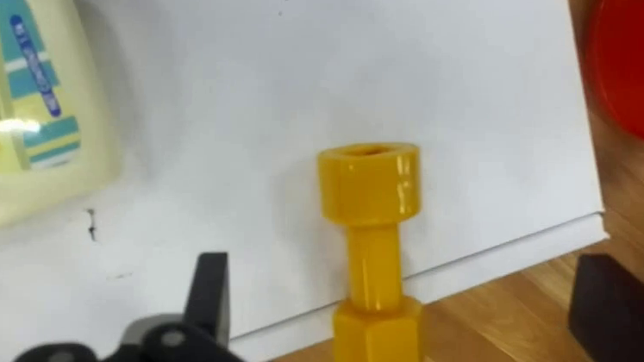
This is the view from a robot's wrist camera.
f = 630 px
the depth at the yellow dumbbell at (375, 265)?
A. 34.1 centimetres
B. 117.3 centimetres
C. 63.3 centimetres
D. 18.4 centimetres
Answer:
D. 18.4 centimetres
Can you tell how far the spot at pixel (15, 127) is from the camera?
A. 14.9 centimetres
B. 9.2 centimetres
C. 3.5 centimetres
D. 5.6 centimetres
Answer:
A. 14.9 centimetres
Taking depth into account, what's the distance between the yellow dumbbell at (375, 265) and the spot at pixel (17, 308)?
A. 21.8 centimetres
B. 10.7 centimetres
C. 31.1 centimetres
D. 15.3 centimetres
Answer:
B. 10.7 centimetres
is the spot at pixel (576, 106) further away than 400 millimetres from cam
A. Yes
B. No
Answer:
B. No
